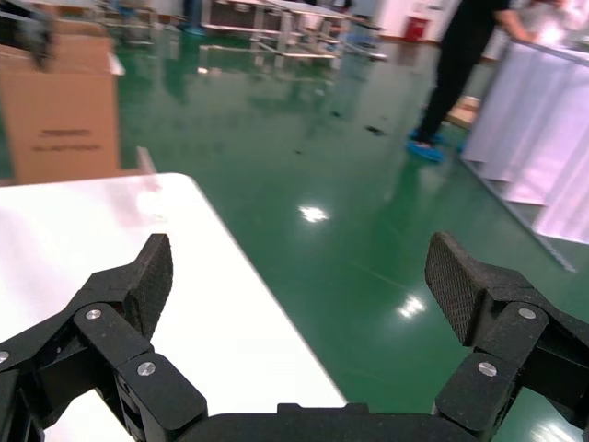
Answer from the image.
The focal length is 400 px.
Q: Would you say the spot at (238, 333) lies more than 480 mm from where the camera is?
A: yep
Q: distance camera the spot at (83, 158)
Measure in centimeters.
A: 144.3 cm
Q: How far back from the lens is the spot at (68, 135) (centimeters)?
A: 137.0 cm
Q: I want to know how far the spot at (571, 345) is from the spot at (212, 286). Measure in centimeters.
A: 63.3 cm
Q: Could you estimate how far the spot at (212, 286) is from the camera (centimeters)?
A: 68.9 cm
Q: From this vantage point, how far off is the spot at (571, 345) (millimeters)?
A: 98 mm
